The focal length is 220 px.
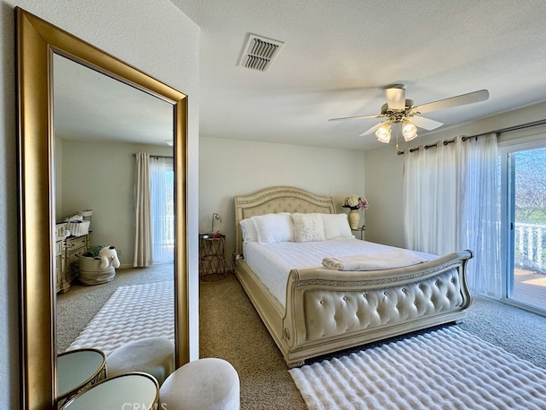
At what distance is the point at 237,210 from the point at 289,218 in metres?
0.89

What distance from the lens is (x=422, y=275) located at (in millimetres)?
2022

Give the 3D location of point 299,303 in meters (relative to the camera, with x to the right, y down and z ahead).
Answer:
(0.19, 0.71, 1.63)

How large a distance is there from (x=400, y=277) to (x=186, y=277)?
68.4 inches

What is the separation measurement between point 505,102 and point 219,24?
302 centimetres

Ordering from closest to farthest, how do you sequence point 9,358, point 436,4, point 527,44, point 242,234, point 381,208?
point 9,358, point 436,4, point 527,44, point 242,234, point 381,208

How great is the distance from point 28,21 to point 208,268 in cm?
347

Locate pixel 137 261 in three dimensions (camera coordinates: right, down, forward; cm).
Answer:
(-66, 27, 111)

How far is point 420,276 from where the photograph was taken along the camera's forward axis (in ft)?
6.60

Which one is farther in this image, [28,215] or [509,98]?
[509,98]

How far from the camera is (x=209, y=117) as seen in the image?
9.42ft

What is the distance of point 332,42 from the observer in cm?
143

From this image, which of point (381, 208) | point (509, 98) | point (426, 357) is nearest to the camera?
point (426, 357)

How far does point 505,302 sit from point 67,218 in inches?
166

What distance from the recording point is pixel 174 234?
1.20 m

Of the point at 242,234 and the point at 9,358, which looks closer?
the point at 9,358

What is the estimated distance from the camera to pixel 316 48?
1489mm

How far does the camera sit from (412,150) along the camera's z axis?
3.68 meters

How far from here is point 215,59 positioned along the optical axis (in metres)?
1.64

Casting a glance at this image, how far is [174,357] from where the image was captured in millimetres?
1199

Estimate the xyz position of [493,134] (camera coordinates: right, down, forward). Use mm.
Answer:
(2714, -866, 2693)

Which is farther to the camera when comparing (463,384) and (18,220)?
(463,384)

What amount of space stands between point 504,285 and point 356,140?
9.24ft
